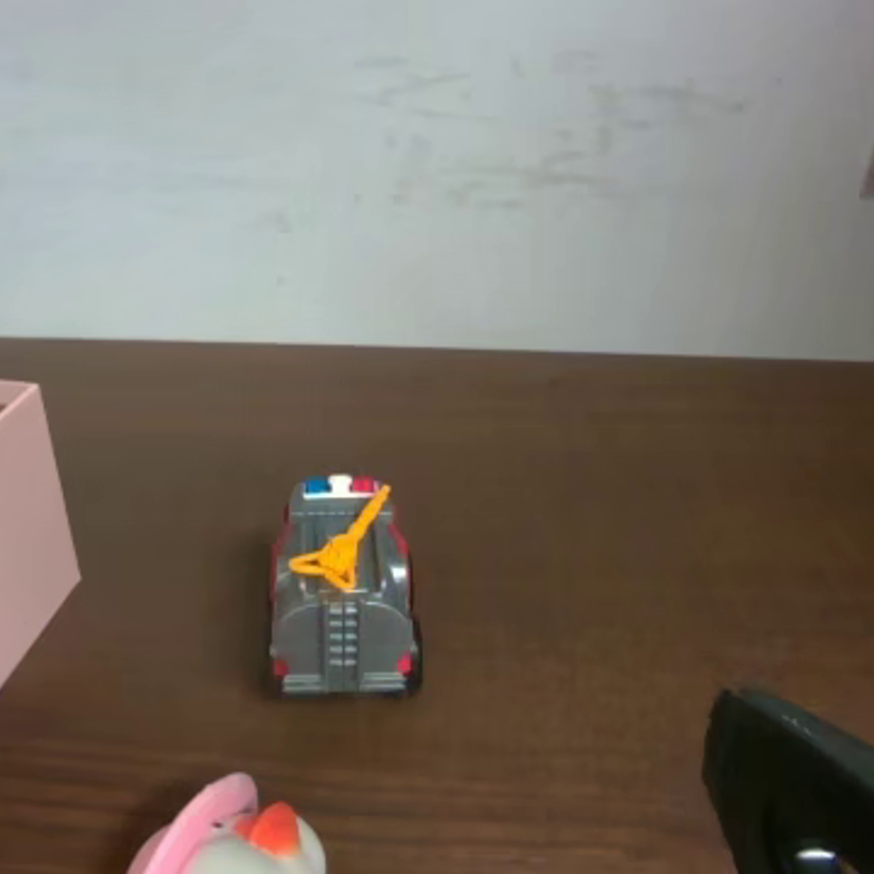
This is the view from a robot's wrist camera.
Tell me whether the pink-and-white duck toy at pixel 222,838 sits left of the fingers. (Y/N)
Y.
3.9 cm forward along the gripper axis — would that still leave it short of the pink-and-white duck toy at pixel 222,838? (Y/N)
Y.
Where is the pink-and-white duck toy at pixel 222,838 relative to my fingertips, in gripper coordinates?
Left 3.6 cm, down 12.5 cm, forward 8.2 cm.
